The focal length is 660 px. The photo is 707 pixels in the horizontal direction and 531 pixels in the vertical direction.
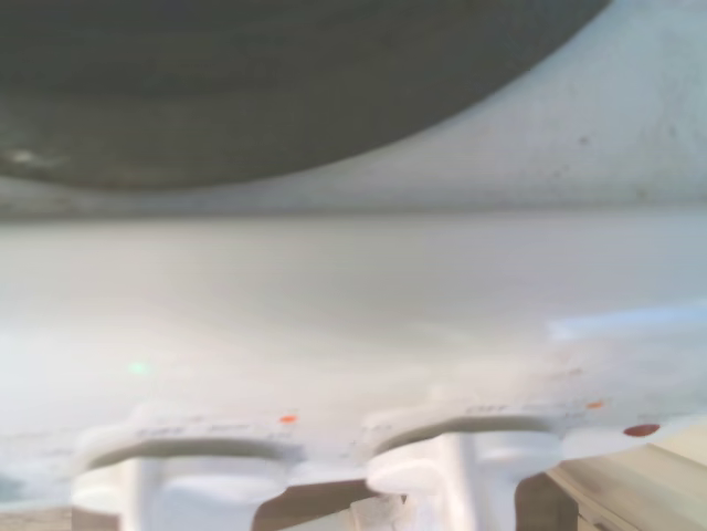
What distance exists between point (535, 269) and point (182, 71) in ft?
0.23

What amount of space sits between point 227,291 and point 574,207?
0.209ft

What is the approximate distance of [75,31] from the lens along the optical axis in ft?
0.37

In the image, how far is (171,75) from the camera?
113 mm

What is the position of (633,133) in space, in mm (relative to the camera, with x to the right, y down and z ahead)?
(52, -26, 129)

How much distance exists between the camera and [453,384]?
5.09 inches

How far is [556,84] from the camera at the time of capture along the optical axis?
127mm

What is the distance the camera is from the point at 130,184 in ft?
0.37

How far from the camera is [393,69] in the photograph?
117mm

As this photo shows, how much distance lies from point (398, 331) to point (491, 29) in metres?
0.06

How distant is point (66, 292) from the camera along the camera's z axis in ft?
0.34

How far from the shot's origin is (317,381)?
4.85 inches

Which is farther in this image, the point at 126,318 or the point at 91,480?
the point at 91,480

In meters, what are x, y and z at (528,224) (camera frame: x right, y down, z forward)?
(0.029, -0.008, 0.116)

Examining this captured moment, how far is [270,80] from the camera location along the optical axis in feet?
0.37

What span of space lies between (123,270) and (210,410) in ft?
0.12

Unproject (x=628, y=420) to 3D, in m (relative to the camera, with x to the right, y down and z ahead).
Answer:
(0.066, 0.038, 0.167)

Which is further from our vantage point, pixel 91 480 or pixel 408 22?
pixel 91 480

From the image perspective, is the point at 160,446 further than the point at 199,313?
Yes

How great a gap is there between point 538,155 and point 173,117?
6.7 cm

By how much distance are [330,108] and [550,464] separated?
0.10 metres
